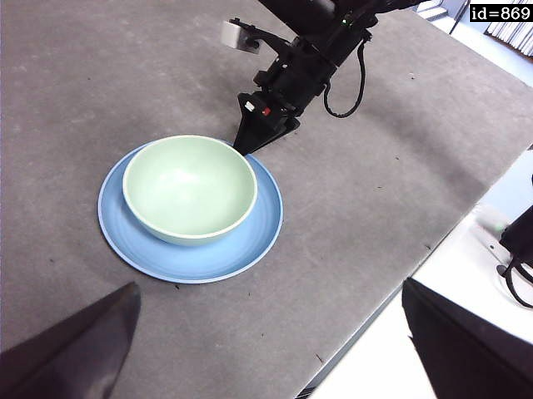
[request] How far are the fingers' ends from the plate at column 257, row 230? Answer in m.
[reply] 0.314
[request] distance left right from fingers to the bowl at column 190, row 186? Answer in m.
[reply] left by 0.101
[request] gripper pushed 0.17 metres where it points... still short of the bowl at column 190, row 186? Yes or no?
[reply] Yes.
